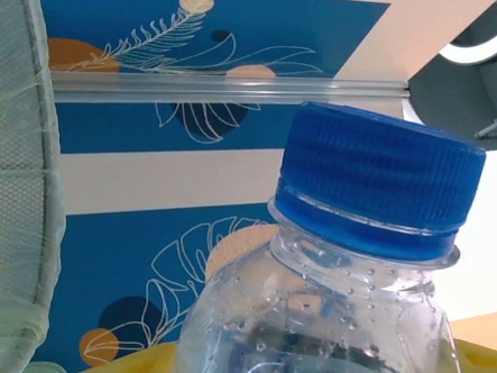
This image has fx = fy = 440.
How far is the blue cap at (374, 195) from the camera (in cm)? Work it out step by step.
Actual size ≈ 2.4 cm
Edge pixels: (360, 250), (394, 119)
Size in pixels = √((394 − 360)² + (250 − 119)²) = 135 px
Depth = focal length × actual size / size in pixels = 440 × 2.4 / 135 = 7.8 cm
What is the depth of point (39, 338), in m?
0.24
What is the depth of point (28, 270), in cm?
27.7
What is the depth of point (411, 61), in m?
0.93
